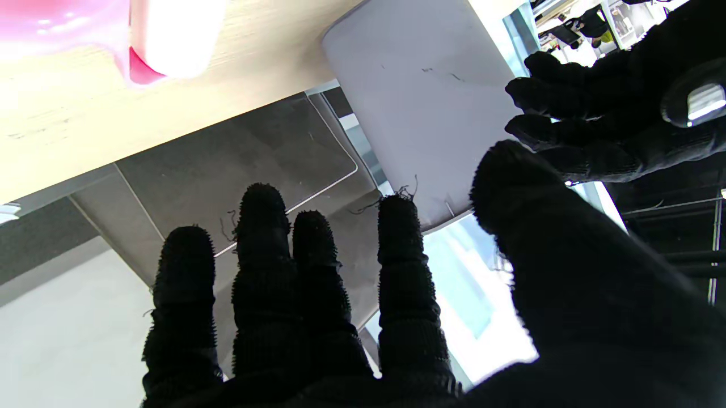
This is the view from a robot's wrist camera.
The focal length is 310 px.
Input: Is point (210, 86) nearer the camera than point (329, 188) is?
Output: Yes
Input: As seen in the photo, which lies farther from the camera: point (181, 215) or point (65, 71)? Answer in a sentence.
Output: My answer is point (181, 215).
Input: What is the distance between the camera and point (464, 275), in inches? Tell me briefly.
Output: Depth: 23.6 inches.
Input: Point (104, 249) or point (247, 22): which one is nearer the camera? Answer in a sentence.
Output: The nearer one is point (247, 22).
